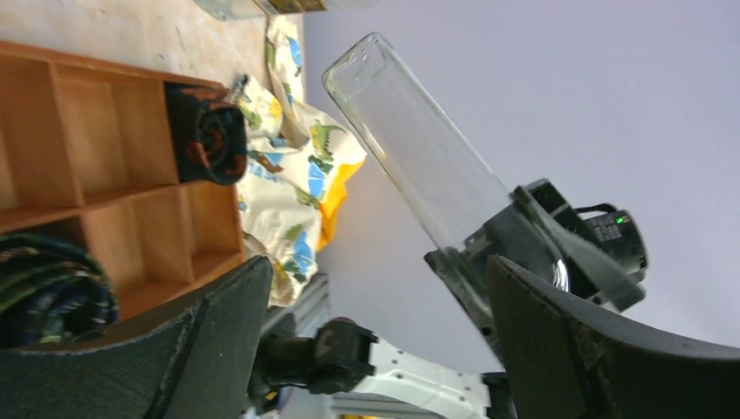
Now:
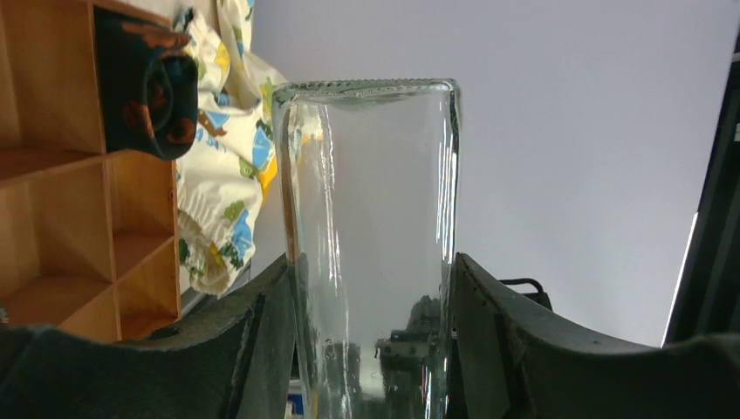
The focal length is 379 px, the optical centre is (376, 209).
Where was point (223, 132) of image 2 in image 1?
[280, 168]
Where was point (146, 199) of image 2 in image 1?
[218, 224]
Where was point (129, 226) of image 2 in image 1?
[208, 247]
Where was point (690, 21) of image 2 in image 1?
out of view
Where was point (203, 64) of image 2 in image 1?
[259, 115]
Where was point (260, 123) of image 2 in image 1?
[312, 158]
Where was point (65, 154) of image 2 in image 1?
[152, 186]
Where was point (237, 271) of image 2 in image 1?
[301, 284]
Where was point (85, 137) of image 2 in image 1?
[165, 174]
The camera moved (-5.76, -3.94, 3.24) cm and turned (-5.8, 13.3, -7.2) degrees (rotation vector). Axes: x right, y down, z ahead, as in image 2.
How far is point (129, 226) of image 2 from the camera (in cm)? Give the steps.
Match in image 1: (208, 247)
Lens distortion: small
Corrected for the turn = (208, 247) rotated by (5.8, -13.3, 7.2) degrees = (87, 181)
Shift in y = 181 - 226 = -45 px
Pixels from centre = 181 - 209 = -28 px
Depth = (focal length × move down - pixels from centre × move ahead) / shift = (379 × (-3.94) - (-28) × 3.24) / (-45) = (-1493.26 - (-90.72)) / (-45) = -1402.54 / (-45) = 31.2 cm
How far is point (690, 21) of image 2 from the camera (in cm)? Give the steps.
Match in image 1: out of view, so can't triangulate
Depth ≈ 72.8 cm
